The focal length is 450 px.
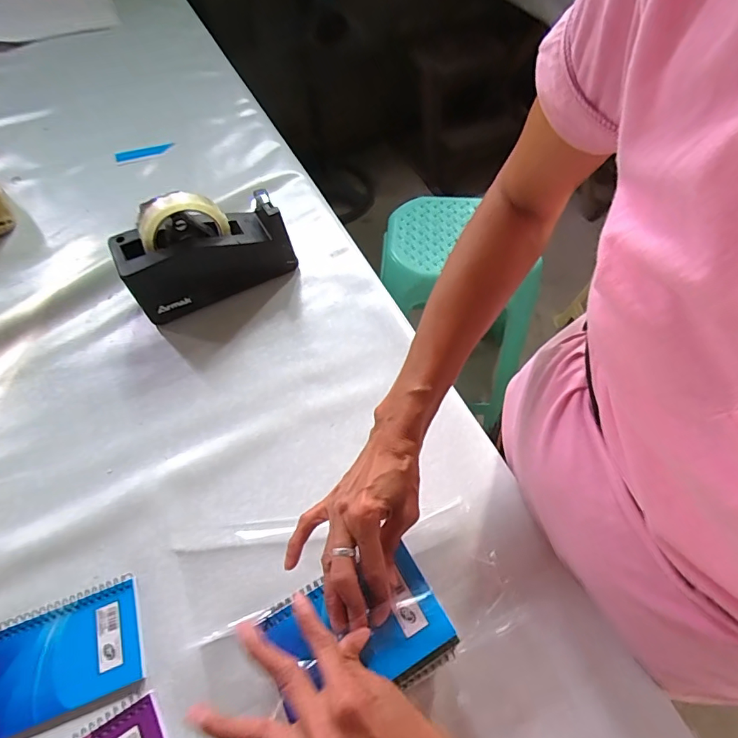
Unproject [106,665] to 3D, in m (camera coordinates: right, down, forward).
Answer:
(-0.220, 0.248, 0.376)

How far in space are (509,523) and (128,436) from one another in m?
0.408

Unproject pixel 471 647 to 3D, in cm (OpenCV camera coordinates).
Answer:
(8.5, 22.9, 37.0)

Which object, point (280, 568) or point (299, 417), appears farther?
point (299, 417)

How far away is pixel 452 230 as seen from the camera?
3.307 feet

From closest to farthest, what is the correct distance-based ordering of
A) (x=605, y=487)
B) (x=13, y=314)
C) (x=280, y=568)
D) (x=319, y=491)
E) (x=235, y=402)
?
1. (x=605, y=487)
2. (x=280, y=568)
3. (x=319, y=491)
4. (x=235, y=402)
5. (x=13, y=314)

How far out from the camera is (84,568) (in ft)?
1.376

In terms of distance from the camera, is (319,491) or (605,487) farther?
(319,491)

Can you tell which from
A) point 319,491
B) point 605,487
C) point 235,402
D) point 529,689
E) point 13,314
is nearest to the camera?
point 605,487

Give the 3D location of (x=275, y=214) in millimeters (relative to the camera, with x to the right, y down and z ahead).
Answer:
(-114, -189, 548)

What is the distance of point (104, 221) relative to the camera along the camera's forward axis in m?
0.696

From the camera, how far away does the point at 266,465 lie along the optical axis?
471 mm

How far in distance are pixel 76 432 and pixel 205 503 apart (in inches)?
6.93

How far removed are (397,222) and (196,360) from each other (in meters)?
0.641

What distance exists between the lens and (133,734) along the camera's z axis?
0.349 metres

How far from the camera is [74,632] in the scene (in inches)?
15.33

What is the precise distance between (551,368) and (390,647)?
250 mm

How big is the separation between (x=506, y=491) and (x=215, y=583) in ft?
0.946

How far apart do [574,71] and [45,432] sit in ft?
1.897

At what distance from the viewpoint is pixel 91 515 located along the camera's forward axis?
1.465 feet

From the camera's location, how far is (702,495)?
0.199 m

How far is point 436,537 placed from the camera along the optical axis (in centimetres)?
42.4

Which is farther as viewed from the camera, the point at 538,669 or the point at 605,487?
the point at 538,669
